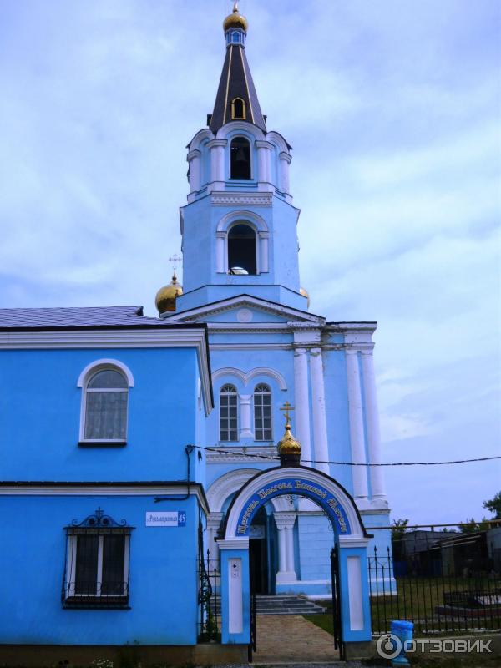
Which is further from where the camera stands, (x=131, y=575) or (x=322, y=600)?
(x=322, y=600)

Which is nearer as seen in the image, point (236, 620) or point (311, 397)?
point (236, 620)

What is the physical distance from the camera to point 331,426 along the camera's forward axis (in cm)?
2342

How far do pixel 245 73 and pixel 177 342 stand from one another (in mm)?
19231

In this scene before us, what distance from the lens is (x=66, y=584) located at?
36.4ft

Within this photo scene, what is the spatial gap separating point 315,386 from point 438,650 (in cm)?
1261

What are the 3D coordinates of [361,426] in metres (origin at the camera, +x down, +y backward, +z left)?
(2.86, -23.36, -3.46)

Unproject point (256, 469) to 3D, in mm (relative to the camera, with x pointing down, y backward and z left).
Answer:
(3979, -22078, -184)

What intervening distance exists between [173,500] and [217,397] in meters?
11.6

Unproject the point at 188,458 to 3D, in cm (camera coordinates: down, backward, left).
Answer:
(195, -1173, 97)

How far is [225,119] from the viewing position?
26984 mm

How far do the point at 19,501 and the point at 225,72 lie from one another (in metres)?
21.6

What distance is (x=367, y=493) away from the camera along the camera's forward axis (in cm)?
2252

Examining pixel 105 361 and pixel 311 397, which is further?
pixel 311 397

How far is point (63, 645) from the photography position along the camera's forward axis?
10.9 metres

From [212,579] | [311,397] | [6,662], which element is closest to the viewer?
[6,662]

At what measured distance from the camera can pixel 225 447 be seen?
22312mm

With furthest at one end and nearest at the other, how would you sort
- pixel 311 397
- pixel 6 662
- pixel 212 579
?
1. pixel 311 397
2. pixel 212 579
3. pixel 6 662

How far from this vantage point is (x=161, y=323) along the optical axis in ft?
41.1

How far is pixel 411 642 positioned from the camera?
11008 millimetres

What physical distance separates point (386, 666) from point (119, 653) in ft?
12.4

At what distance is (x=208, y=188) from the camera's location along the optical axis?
25812mm

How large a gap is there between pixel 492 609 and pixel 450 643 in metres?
3.04
